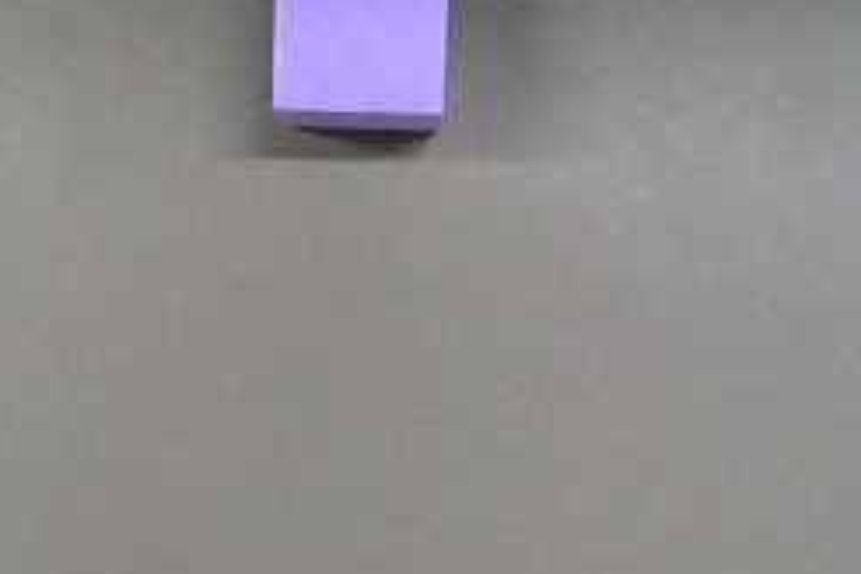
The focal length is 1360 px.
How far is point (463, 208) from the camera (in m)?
0.541
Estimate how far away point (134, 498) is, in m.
0.567
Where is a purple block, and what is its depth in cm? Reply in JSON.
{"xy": [365, 5], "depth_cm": 47.5}
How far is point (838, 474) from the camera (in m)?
0.547
